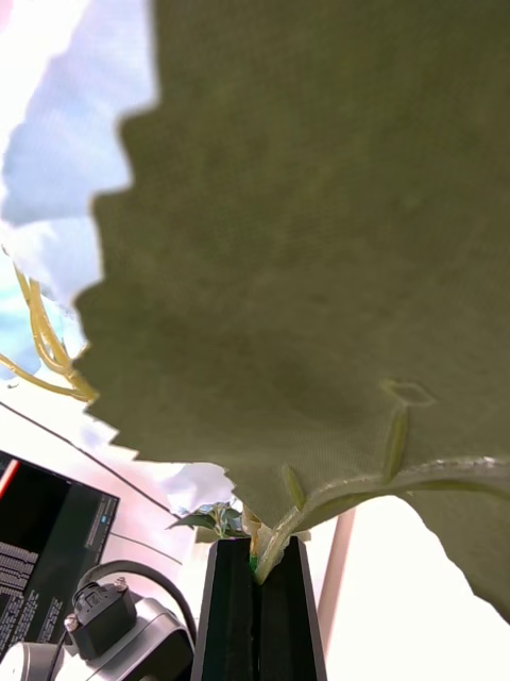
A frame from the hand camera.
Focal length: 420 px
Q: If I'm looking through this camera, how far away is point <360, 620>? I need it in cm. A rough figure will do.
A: 48 cm.
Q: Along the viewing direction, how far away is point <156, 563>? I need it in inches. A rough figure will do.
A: 79 in.
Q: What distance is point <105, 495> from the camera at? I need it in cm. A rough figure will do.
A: 197 cm.
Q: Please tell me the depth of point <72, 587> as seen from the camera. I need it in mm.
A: 1684 mm.
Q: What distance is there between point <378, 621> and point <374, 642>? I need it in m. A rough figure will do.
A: 0.02 m.
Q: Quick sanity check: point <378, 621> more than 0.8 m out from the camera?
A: Nope.
